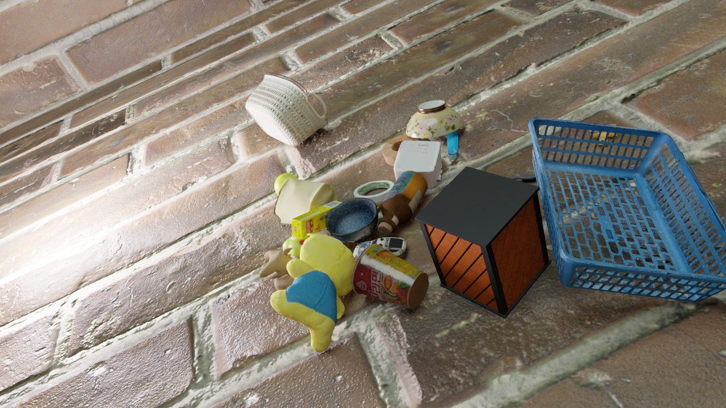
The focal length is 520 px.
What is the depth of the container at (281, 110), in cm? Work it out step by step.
Endpoints: (256, 86), (323, 127)
Real size ≈ 22.8 cm
Apparent size = √((323 − 256)² + (127 − 86)²) = 79 px
Depth = focal length × real size / apparent size = 520 × 22.8 / 79 = 150.1 cm
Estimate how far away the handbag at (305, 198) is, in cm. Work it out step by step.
Endpoints: (274, 213), (330, 184)
Real size ≈ 14.6 cm
Apparent size = √((330 − 274)² + (213 − 184)²) = 63 px
Depth = focal length × real size / apparent size = 520 × 14.6 / 63 = 120.5 cm
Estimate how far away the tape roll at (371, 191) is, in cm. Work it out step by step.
Endpoints: (353, 191), (389, 191)
Real size ≈ 8.2 cm
Apparent size = 389 − 353 = 36 px
Depth = focal length × real size / apparent size = 520 × 8.2 / 36 = 118.4 cm
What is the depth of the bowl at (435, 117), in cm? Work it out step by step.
Endpoints: (405, 134), (463, 119)
Real size ≈ 14.8 cm
Apparent size = √((463 − 405)² + (134 − 119)²) = 60 px
Depth = focal length × real size / apparent size = 520 × 14.8 / 60 = 128.3 cm
